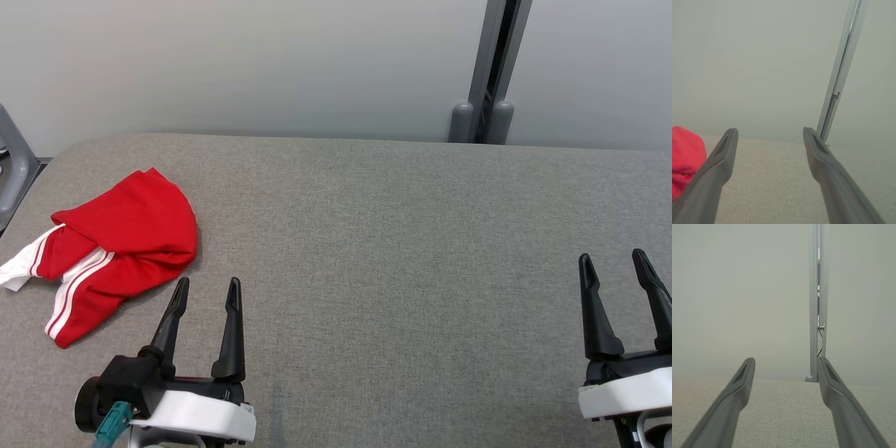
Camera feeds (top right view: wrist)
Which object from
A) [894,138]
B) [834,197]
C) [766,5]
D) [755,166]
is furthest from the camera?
[894,138]

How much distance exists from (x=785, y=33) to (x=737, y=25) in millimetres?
183

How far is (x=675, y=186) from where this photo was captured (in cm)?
23.3

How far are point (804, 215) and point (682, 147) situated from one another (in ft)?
0.754

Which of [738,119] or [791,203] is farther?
[738,119]

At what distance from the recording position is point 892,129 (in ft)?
2.826

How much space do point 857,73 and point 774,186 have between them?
639 mm

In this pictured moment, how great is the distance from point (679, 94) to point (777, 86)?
41.1cm

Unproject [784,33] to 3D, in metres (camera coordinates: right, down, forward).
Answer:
(0.001, -0.303, 0.652)

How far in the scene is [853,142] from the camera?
2.827ft

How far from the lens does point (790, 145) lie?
48.5cm

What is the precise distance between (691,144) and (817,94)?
58.1 cm

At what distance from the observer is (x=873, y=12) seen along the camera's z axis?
2.225 ft

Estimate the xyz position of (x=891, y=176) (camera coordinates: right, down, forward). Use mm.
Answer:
(264, 158, 408)

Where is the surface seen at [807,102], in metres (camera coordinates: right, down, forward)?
(0.105, -0.044, 0.757)

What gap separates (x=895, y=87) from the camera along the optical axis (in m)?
0.788

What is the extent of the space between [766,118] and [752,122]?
65 millimetres

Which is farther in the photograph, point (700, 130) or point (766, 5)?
point (700, 130)

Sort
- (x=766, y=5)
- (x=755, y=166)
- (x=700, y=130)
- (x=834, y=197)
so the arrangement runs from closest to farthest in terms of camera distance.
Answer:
1. (x=834, y=197)
2. (x=755, y=166)
3. (x=766, y=5)
4. (x=700, y=130)

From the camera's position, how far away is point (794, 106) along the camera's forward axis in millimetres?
754

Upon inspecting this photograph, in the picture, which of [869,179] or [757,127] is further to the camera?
[757,127]

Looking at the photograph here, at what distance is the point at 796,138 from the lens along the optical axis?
2.645 ft

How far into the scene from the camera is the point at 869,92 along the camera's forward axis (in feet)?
2.570
